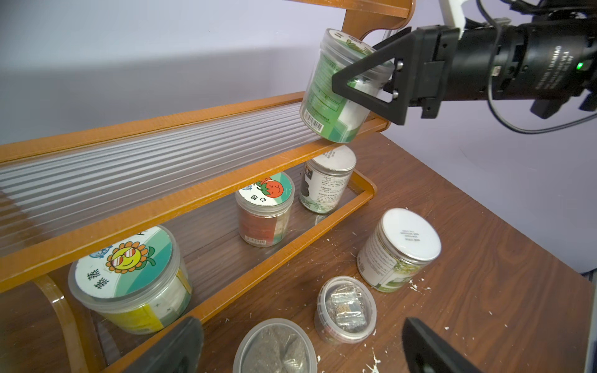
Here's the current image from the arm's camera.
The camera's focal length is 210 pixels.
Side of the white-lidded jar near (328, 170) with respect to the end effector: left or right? Right!
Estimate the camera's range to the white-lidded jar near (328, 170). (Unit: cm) The depth is 32.9 centimetres.
